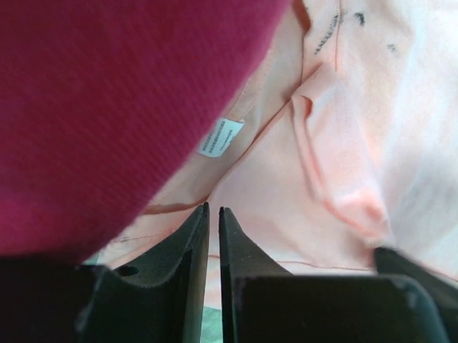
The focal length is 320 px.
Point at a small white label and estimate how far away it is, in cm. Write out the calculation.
Position in the image: (221, 137)
Edge pixels: (206, 155), (233, 120)
Size in pixels = √((233 − 206)² + (155 − 120)²) = 44 px
Physical size ≈ 2.7 cm
Distance = focal length × physical size ÷ size in pixels = 320 × 2.7 ÷ 44 = 19.6 cm
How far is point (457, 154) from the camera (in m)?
0.257
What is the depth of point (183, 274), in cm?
7.9
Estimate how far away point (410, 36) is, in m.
0.197
